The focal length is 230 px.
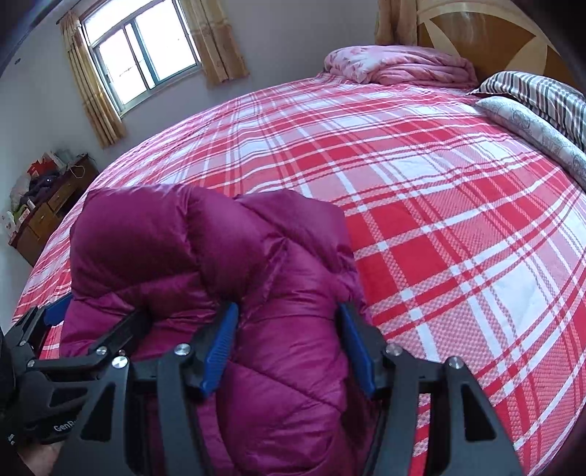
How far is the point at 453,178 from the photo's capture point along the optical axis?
16.7 centimetres

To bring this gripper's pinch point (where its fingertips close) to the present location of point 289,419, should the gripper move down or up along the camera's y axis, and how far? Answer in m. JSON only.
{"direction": "down", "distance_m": 0.029}

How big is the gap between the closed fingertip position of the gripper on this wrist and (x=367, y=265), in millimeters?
58

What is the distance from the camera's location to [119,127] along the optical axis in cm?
144.8

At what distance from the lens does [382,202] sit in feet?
0.56

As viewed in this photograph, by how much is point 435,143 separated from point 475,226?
6.14 inches

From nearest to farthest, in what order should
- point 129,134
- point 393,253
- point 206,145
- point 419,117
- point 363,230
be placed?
1. point 393,253
2. point 363,230
3. point 419,117
4. point 206,145
5. point 129,134

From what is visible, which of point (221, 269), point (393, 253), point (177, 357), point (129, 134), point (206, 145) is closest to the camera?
point (177, 357)

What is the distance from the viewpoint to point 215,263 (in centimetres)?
11.3

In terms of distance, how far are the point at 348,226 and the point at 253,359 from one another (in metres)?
0.12

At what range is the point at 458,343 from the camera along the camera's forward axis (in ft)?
0.28

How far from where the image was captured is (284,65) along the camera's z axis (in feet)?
4.61

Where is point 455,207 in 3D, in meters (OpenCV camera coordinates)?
(0.140, -0.035, 0.144)

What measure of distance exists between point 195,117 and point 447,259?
1108 mm

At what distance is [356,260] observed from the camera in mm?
142

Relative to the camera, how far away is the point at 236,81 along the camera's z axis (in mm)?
1473

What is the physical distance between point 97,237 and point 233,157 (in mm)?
256

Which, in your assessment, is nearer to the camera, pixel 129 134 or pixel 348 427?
pixel 348 427

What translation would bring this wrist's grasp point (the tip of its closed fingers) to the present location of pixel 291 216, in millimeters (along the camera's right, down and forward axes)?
(2, -56, 2)

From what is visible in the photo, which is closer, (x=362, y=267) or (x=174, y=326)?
(x=174, y=326)

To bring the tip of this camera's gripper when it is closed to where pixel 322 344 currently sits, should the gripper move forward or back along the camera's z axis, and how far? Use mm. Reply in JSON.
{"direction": "back", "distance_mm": 37}

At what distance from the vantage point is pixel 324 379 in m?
0.08

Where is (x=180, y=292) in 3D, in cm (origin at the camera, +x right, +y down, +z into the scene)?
(-5.9, 2.4, 11.4)

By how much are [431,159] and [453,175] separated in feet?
0.12

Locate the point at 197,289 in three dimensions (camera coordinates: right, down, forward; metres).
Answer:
(-0.049, 0.022, 0.116)

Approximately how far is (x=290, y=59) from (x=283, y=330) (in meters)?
2.06

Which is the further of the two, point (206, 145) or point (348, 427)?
point (206, 145)
